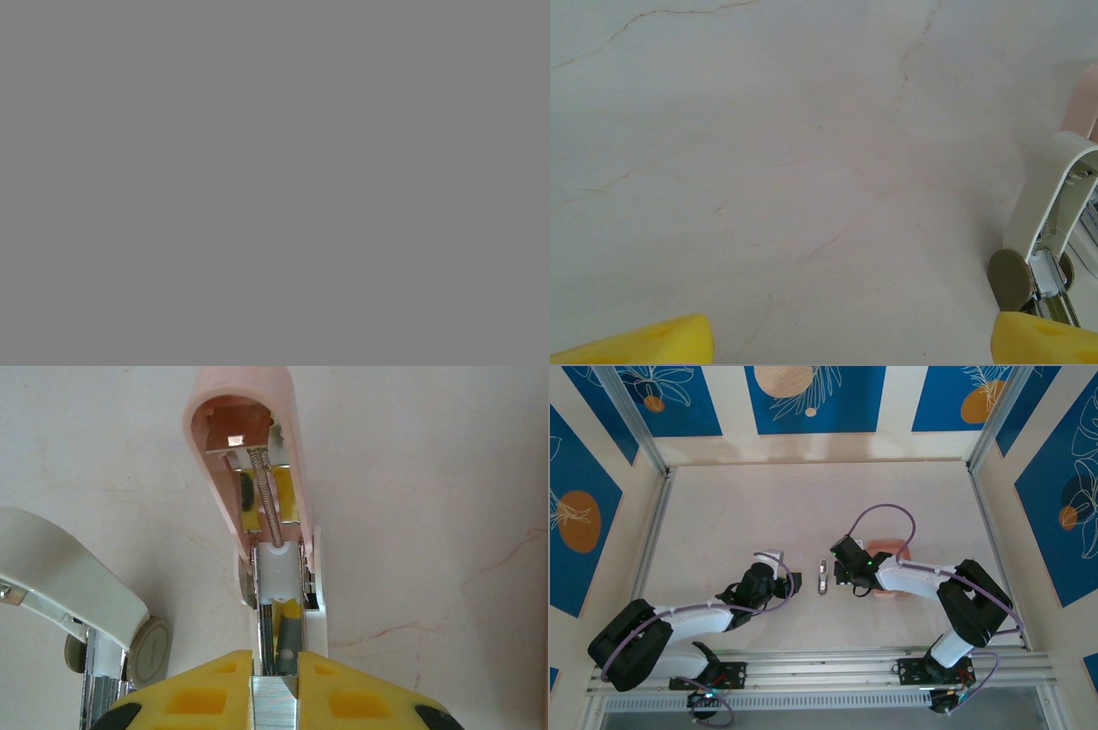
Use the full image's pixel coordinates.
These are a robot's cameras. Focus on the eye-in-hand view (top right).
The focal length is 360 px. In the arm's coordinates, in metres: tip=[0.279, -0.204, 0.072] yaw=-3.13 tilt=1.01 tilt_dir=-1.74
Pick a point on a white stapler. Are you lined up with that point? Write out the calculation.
White stapler: at (1054, 197)
Where the gripper would land if it went straight down: (812, 358)
Error right in the image ≈ 0.084 m
Error up in the image ≈ 0.054 m
Image right, in the arm's axes = (cos(yaw), sin(yaw)) = (cos(-3.13), sin(-3.13)) = (-1.000, -0.012)
Image up, in the arm's axes = (-sin(yaw), cos(yaw)) = (0.012, -1.000)
Move = error right · image right + error up · image up = 0.084 · (-1.000, -0.012) + 0.054 · (0.012, -1.000) = (-0.083, -0.055) m
Target = tip + move = (0.279, -0.204) + (-0.083, -0.055) = (0.196, -0.259) m
Distance to move = √((-0.083)² + (-0.055)²) = 0.100 m
Lined up (within 0.02 m)? 0.100 ≥ 0.02, so no
